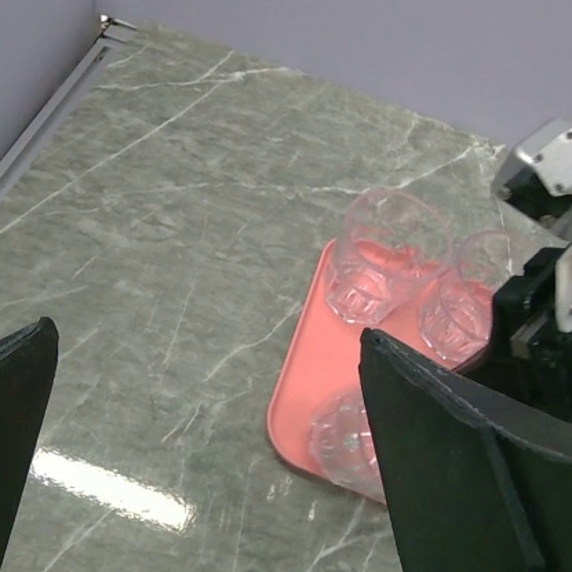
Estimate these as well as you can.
Q: How long is a straight line from the fingertips to the pink tray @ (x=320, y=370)? I need it in cm. Number only.
A: 30.1
